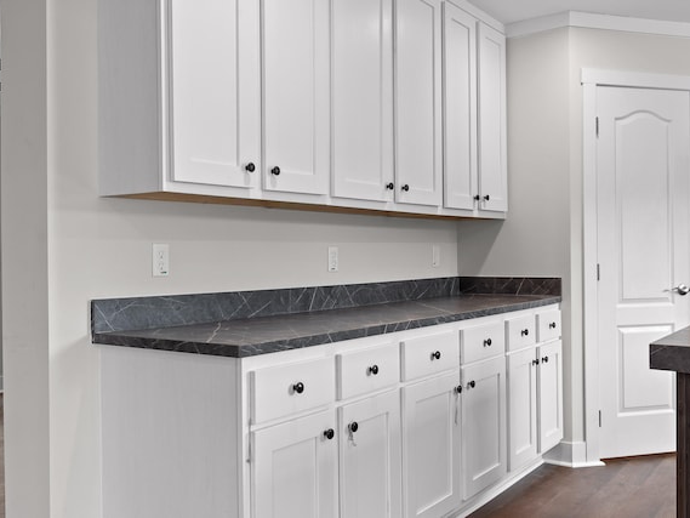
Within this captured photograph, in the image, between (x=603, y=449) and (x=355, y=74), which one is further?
(x=603, y=449)

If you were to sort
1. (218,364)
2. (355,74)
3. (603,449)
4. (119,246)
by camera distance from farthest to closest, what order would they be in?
(603,449), (355,74), (119,246), (218,364)

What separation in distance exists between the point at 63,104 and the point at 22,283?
56cm

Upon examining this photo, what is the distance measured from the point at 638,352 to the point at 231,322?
2.44m

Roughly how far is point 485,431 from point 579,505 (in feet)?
1.94

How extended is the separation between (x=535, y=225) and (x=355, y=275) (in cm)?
122

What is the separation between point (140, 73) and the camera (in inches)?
81.0

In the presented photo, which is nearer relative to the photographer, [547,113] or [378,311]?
[378,311]

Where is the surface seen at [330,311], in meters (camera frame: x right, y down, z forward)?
(-0.06, 0.23, 2.93)

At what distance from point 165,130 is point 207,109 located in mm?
163

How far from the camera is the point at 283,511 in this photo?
1898 mm

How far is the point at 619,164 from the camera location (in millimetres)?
3737

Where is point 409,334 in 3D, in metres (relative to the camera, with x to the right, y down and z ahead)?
(0.23, 0.27, 2.44)

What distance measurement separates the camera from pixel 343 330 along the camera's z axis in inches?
83.4

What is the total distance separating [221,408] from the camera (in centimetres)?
182

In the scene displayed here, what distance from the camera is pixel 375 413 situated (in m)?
2.25

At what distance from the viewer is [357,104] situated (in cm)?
269

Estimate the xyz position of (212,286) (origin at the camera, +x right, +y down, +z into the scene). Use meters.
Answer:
(-0.49, 0.10, 2.51)

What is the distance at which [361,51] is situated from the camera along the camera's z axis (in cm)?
272

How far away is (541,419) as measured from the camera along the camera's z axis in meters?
3.41

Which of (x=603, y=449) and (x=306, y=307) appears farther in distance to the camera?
(x=603, y=449)

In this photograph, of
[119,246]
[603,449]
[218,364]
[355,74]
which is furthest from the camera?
[603,449]

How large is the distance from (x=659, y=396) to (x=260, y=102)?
2.86 meters
